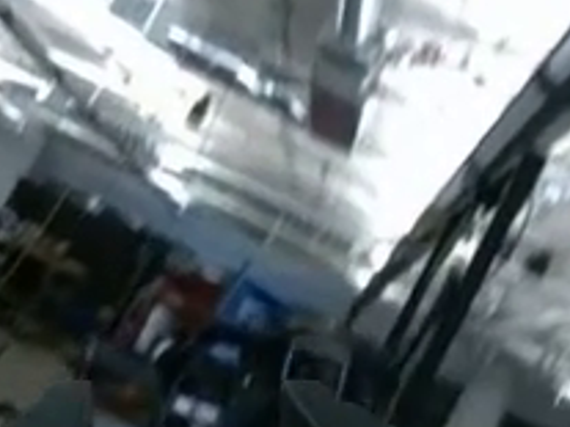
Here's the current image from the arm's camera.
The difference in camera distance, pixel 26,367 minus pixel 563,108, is 2.36 meters.
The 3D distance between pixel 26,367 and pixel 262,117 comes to 2.21 meters.
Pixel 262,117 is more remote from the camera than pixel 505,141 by 2.02 meters.
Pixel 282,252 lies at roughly 5.54 meters from the camera.
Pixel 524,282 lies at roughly 5.01 meters from the camera.
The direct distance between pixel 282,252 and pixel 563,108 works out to 2.57 meters.
